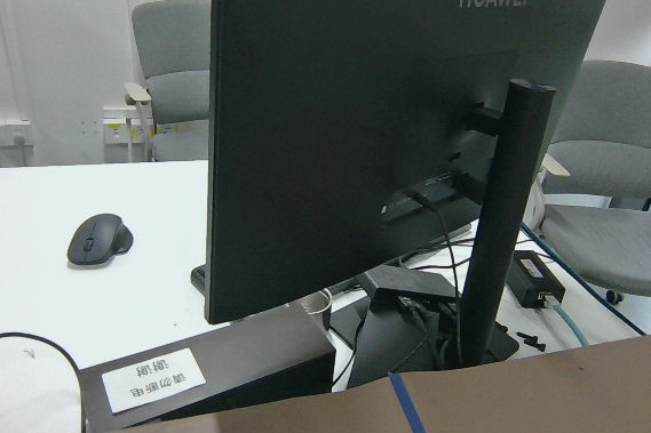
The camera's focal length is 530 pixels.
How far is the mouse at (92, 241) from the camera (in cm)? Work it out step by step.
Actual size ≈ 8.5 cm
Opposite edges: (67, 254), (125, 226)
Size in pixels = sqrt((125 - 67)^2 + (254 - 226)^2) = 64 px
Depth = focal length * actual size / size in pixels = 530 * 8.5 / 64 = 70.4 cm
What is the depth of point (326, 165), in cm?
42.8
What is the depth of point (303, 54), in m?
0.360
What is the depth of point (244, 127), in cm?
36.2
